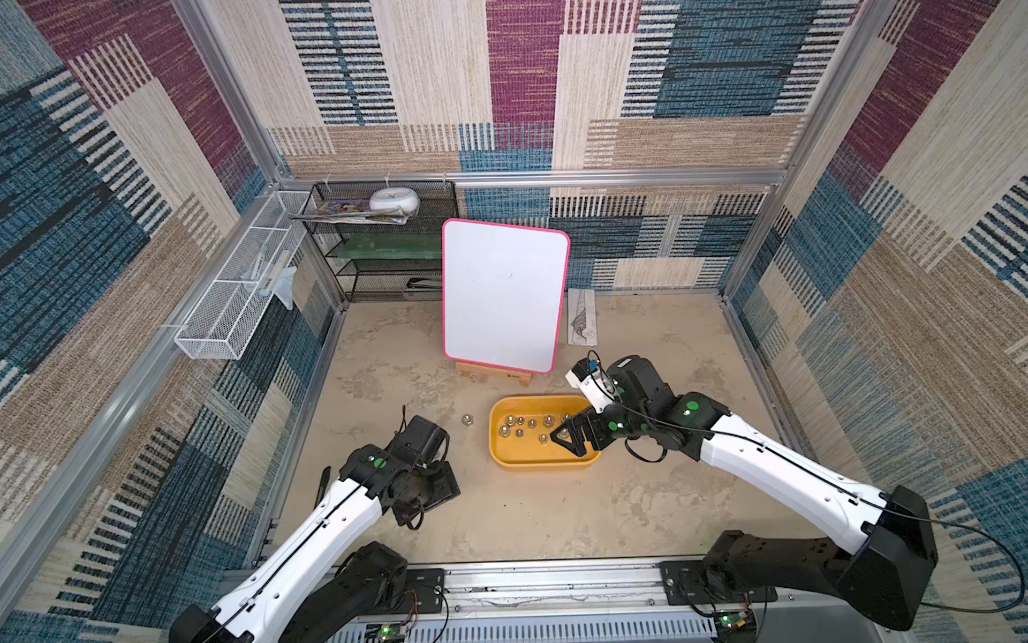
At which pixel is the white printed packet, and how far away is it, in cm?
(582, 300), 120.4 cm
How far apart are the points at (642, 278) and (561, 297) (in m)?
0.449
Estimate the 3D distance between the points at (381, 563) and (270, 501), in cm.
42.3
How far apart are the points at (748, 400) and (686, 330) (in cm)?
24.1
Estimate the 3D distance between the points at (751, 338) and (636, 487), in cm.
59.5
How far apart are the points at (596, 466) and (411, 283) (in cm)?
67.3
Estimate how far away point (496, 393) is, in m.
1.024
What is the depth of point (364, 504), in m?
0.500
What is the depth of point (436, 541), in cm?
81.0
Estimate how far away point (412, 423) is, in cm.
63.1
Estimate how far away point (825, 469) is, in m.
0.466
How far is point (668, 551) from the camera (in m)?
0.794
